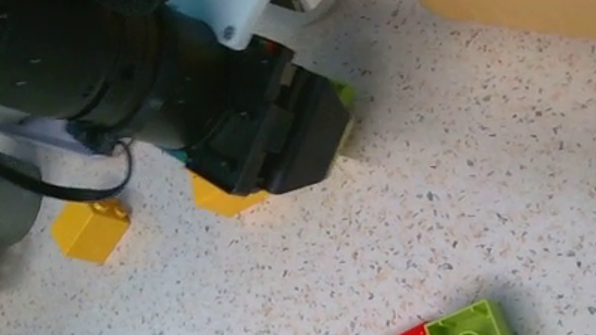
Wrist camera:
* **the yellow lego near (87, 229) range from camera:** 15.7 in
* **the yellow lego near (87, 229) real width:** 2.0 in
